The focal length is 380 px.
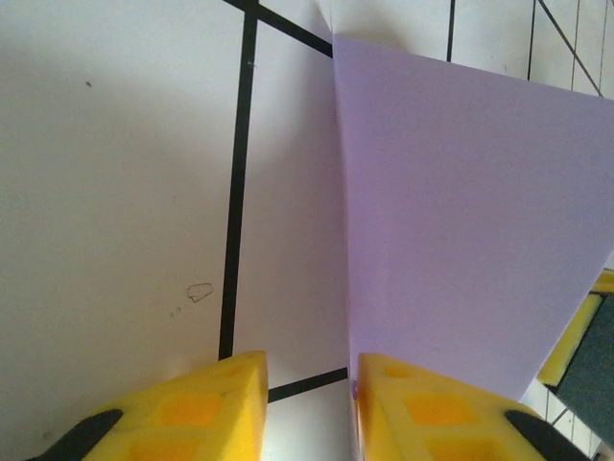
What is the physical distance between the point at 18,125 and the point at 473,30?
0.186m

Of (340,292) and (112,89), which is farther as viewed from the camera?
(340,292)

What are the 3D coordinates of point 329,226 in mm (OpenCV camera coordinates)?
(7, -2, 116)

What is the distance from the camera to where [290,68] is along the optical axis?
102mm

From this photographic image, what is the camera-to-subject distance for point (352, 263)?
122 mm

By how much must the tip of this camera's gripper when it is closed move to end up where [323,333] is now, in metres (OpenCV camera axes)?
(0.004, -0.003, 0.023)

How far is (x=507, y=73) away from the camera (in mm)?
206

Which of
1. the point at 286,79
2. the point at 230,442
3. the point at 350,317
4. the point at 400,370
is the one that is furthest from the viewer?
the point at 350,317

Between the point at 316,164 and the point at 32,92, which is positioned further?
the point at 316,164

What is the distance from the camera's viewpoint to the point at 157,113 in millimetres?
79

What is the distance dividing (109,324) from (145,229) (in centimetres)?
2.0

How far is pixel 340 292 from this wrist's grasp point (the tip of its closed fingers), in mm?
33

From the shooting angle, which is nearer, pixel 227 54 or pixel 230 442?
pixel 230 442

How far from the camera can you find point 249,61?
0.094m

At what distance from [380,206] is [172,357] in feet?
0.232

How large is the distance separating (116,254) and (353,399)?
0.293ft

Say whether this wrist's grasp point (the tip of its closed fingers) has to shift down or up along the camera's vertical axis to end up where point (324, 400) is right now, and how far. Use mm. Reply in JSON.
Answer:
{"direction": "down", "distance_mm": 18}

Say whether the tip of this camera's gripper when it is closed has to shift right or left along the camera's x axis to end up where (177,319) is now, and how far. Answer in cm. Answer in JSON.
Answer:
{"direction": "left", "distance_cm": 3.0}

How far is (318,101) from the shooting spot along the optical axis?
4.35 inches

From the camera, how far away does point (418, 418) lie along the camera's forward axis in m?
0.069

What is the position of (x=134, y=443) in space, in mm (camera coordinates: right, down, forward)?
(-26, 32, 57)

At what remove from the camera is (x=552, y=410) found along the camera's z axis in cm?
31.3

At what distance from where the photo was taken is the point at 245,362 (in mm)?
83

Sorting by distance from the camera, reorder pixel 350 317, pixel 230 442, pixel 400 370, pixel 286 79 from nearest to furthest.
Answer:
pixel 230 442 → pixel 400 370 → pixel 286 79 → pixel 350 317

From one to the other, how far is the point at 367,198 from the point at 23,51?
0.288 ft

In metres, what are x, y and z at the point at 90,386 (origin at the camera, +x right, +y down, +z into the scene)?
(-0.042, 0.030, 0.073)
